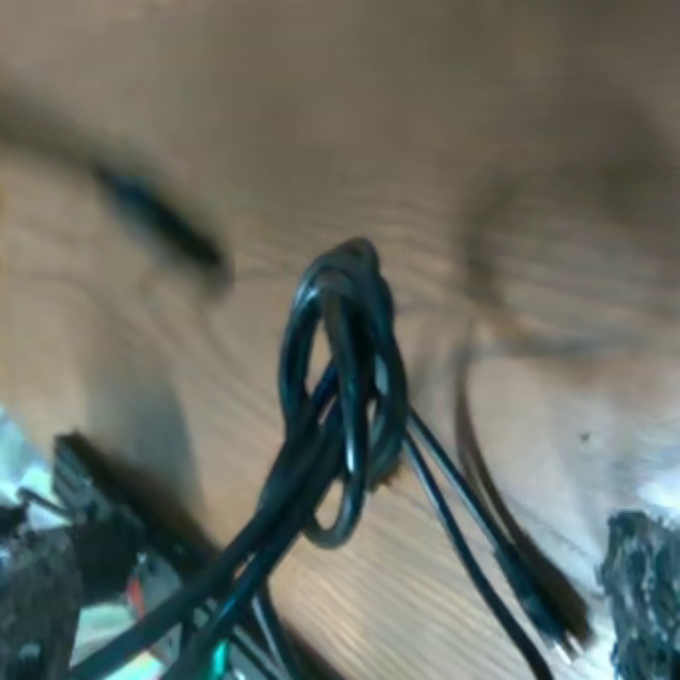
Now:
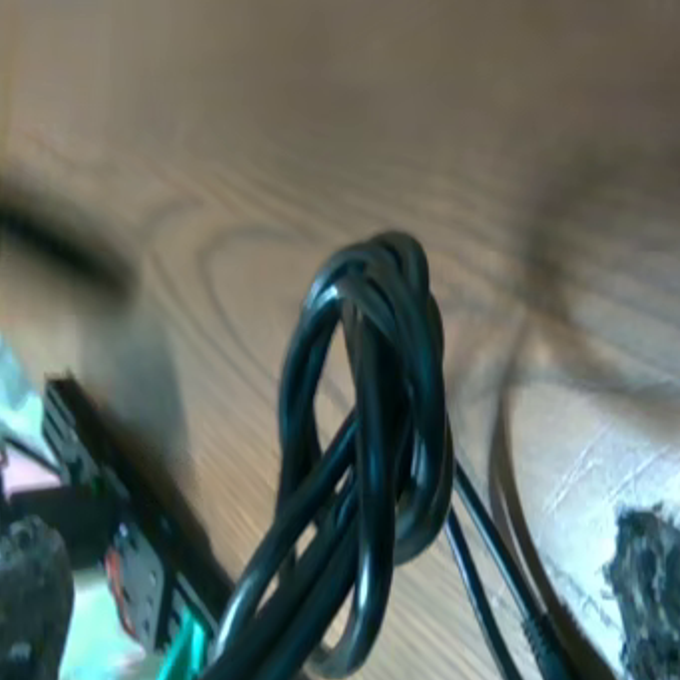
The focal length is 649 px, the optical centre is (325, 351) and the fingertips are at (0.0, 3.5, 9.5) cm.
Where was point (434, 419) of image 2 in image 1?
[390, 350]
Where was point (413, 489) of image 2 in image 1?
[379, 398]
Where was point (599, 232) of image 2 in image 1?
[516, 232]
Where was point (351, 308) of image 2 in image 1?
[327, 292]
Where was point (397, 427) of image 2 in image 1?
[365, 358]
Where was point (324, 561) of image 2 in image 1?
[315, 461]
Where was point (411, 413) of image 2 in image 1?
[374, 348]
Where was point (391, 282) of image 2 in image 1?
[353, 267]
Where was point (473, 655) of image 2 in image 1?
[463, 598]
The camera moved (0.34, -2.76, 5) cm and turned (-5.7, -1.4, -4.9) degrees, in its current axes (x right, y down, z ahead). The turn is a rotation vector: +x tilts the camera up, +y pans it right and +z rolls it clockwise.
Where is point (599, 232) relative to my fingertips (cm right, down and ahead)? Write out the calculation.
Same point in image 1: (516, 232)
Lens distortion: small
Corrected for the turn = (516, 232) rotated by (5.7, 1.4, 4.9) degrees = (550, 181)
Shift in y = 181 − 232 = -51 px
Pixels from centre = 181 − 351 = -170 px
Depth = (focal length × move down − pixels from centre × move ahead) / shift = (649 × (-2.76) − (-170) × 5) / (-51) = (-1791.24 − (-850)) / (-51) = -941.24 / (-51) = 18.5 cm
Right of the camera = (x − centre x) × depth / focal length = (599 − 325) × 18.5 / 649 = 7.8 cm
Down from the camera = (y − centre y) × depth / focal length = (232 − 351) × 18.5 / 649 = -3.4 cm
Offset = (right, down, depth) − fingertips = (7.8, -3.4, 18.5) − (0.0, 3.5, 9.5) = (7.8, -6.9, 9.0) cm
Between the fingers? no
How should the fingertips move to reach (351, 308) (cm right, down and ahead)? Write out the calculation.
Same point in image 1: (327, 292)
Lens distortion: small
Corrected for the turn = (327, 292) rotated by (5.7, 1.4, 4.9) degrees = (351, 227)
Shift in y = 227 − 308 = -81 px
Pixels from centre = 227 − 351 = -124 px
Depth = (focal length × move down − pixels from centre × move ahead) / shift = (649 × (-2.76) − (-124) × 5) / (-81) = (-1791.24 − (-620)) / (-81) = -1171.24 / (-81) = 14.5 cm
Right of the camera = (x − centre x) × depth / focal length = (351 − 325) × 14.5 / 649 = 0.6 cm
Down from the camera = (y − centre y) × depth / focal length = (308 − 351) × 14.5 / 649 = -1.0 cm
Offset = (right, down, depth) − fingertips = (0.6, -1.0, 14.5) − (0.0, 3.5, 9.5) = (0.6, -4.5, 5.0) cm
Between the fingers? no
